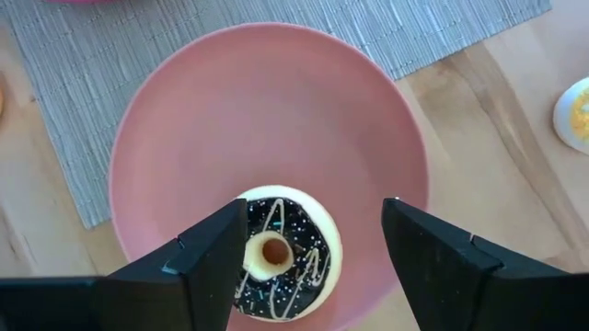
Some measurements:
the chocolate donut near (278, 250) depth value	18.2 centimetres
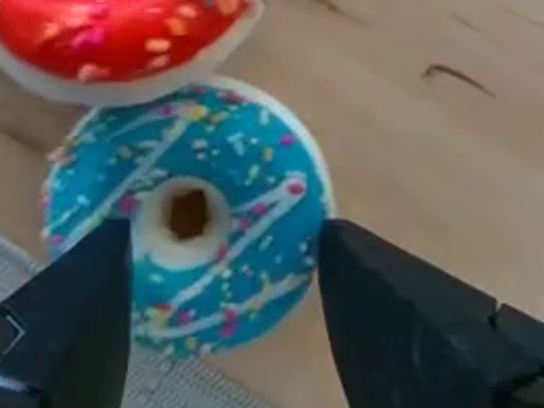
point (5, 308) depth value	7.2 centimetres
